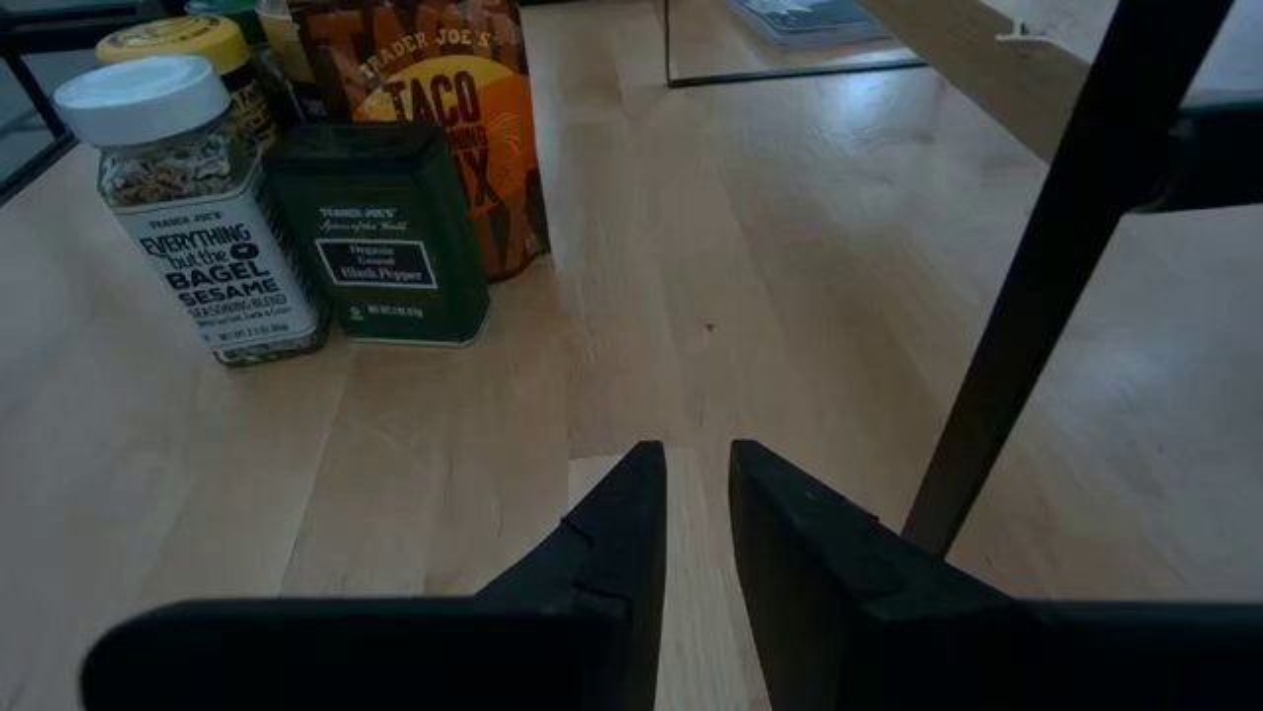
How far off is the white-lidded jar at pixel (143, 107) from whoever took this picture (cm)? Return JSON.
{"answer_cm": 19.0}
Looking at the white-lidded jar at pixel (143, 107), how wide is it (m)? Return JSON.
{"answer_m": 0.046}
